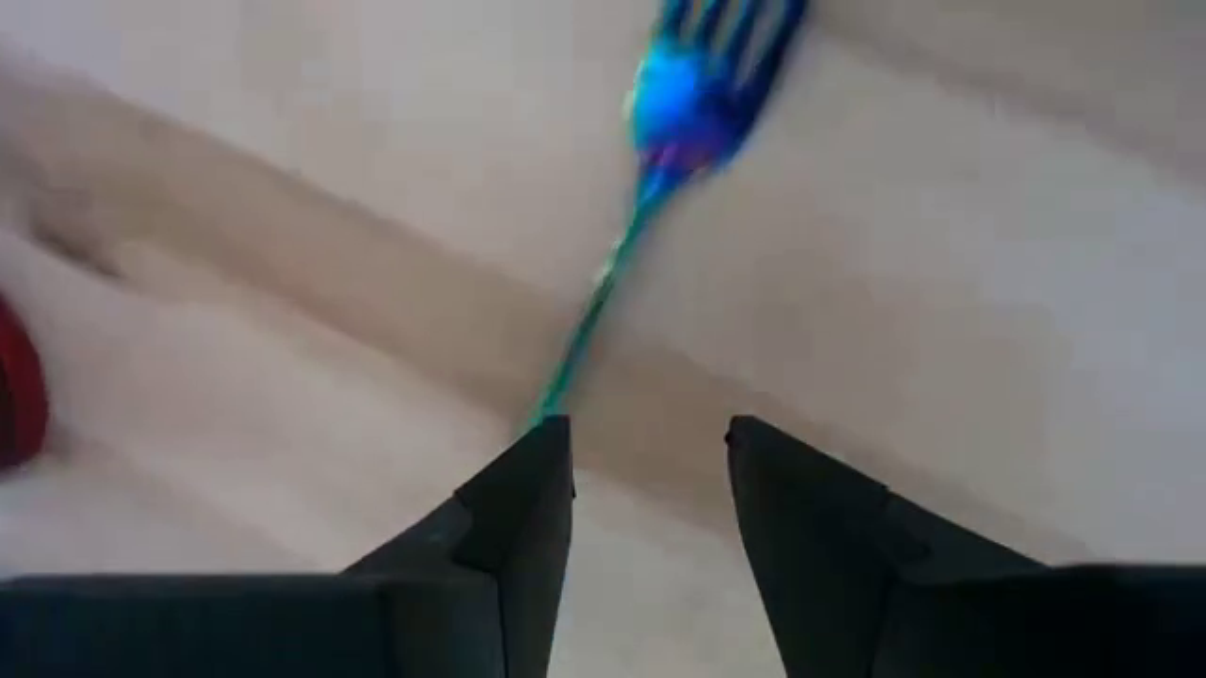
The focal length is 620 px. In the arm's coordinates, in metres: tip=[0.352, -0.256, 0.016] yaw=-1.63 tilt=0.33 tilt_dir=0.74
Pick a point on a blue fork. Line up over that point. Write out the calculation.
Blue fork: at (649, 189)
Going straight down, the gripper lands at: (668, 420)
Offset right in the image ≈ -0.005 m
Offset up in the image ≈ 0.046 m
Image right, in the arm's axes = (cos(yaw), sin(yaw)) = (cos(-1.63), sin(-1.63)) = (-0.059, -0.998)
Image up, in the arm's axes = (-sin(yaw), cos(yaw)) = (0.998, -0.059)
Move = offset right · image right + offset up · image up = -0.005 · (-0.059, -0.998) + 0.046 · (0.998, -0.059) = (0.046, 0.002) m
New position = tip + move = (0.352, -0.256) + (0.046, 0.002) = (0.398, -0.254) m
Length of the move = √(0.046² + 0.002²) = 0.046 m
Lined up to begin with (within 0.02 m)? 0.046 ≥ 0.02, so no
